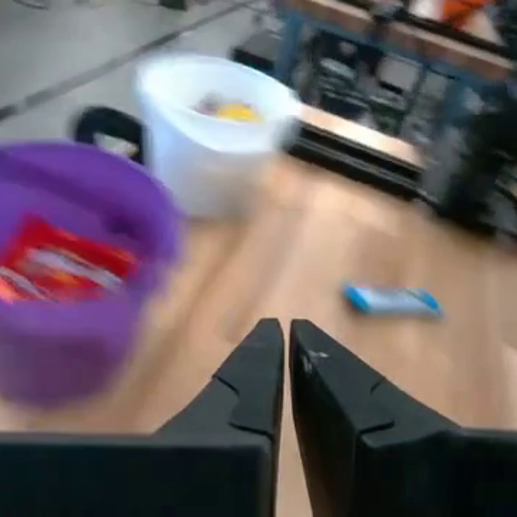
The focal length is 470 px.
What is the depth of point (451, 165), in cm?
58.2
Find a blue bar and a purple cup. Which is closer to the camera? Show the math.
Blue bar: pixel (394, 299), depth ≈ 43.3 cm
Purple cup: pixel (40, 280), depth ≈ 29.4 cm
Compare the depths: 29.4 < 43.3
Answer: purple cup
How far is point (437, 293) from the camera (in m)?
0.473
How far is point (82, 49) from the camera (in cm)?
296.1
